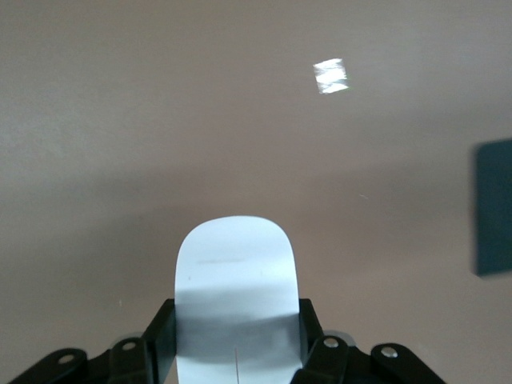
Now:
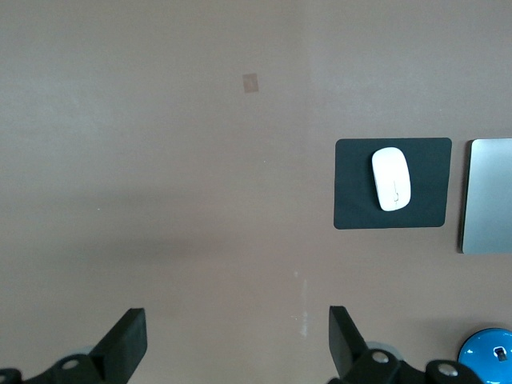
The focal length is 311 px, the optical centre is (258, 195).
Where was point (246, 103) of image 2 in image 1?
[334, 119]
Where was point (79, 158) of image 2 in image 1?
[81, 242]
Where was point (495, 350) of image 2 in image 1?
out of view
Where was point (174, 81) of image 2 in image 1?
[212, 100]
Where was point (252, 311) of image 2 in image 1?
out of view
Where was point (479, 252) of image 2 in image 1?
out of view
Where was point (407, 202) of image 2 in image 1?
out of view
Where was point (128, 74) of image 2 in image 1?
[136, 99]
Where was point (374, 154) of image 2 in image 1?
out of view
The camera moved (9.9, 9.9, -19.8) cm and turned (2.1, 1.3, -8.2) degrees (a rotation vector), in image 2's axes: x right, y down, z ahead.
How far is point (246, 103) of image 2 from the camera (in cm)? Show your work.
Match in image 1: (334, 119)
Lens distortion: small
Corrected for the turn = (334, 119) rotated by (-2.1, -1.3, 8.2) degrees = (335, 142)
Disparity in x = 335 - 246 = 89 px
Pixels from centre = 335 - 258 = 77 px
Depth = (focal length * move right - pixels from centre * move ahead) / disparity = (311 * 9.9 - 77 * (-19.8)) / 89 = (3078.9 - (-1524.6)) / 89 = 4603.5 / 89 = 51.7 cm
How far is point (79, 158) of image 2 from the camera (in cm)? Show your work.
Match in image 1: (81, 242)
Lens distortion: small
Corrected for the turn = (81, 242) rotated by (-2.1, -1.3, 8.2) degrees = (65, 228)
Disparity in y = 228 - 158 = 70 px
Pixels from centre = 228 - 195 = 33 px
Depth = (focal length * move down - pixels from centre * move ahead) / disparity = (311 * 9.9 - 33 * (-19.8)) / 70 = (3078.9 - (-653.4)) / 70 = 3732.3 / 70 = 53.3 cm
